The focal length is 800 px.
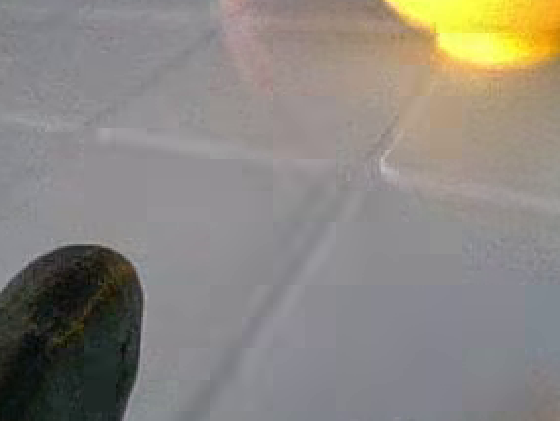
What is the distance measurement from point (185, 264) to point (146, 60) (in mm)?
147

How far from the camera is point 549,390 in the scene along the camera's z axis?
5.07 inches

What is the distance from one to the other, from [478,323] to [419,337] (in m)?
0.01

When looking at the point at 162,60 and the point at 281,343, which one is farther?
the point at 162,60

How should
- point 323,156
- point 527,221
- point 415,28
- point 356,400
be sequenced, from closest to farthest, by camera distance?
point 356,400, point 527,221, point 323,156, point 415,28

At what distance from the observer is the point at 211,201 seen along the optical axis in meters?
0.20

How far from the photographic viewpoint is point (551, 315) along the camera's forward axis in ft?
0.48

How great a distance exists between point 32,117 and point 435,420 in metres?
0.19

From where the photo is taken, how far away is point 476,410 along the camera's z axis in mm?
129

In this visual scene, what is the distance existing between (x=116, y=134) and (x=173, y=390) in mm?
122

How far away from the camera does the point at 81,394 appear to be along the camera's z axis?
81 mm

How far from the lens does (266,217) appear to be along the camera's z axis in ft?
0.64

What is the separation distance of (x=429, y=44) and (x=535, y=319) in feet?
0.50

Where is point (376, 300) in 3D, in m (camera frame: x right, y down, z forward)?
(0.020, 0.018, 0.160)

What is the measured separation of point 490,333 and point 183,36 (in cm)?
21.7

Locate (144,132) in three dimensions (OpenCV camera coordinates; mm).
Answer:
(-41, -23, 249)

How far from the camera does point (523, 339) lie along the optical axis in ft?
0.47

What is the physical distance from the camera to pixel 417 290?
0.526 ft

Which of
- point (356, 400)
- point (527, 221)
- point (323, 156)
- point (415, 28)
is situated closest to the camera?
point (356, 400)

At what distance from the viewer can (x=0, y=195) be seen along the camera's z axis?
226 mm

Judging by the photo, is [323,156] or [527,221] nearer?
[527,221]

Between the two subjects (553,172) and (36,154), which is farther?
(36,154)

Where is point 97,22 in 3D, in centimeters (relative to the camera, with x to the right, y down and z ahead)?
(-8.0, -8.2, 36.3)
